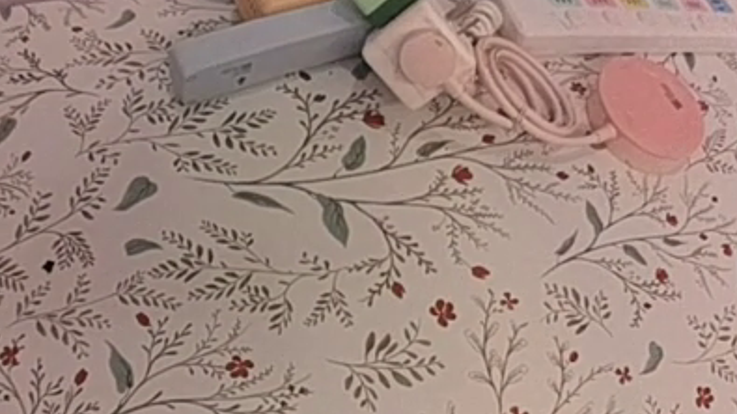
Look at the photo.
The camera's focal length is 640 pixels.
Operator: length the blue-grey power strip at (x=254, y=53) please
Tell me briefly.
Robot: Somewhere around 14.1 cm.
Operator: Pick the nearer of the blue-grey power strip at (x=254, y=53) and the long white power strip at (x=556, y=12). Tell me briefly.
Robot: Should be the blue-grey power strip.
